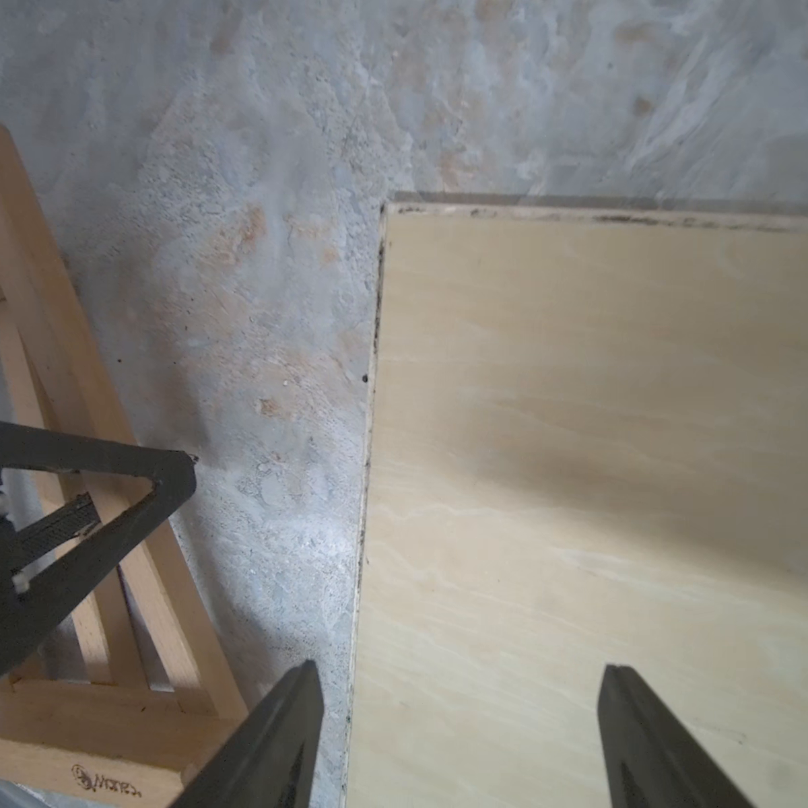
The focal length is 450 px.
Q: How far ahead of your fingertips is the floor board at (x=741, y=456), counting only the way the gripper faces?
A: Around 49mm
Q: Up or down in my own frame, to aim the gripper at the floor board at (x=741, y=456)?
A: Up
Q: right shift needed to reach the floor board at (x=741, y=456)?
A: Yes
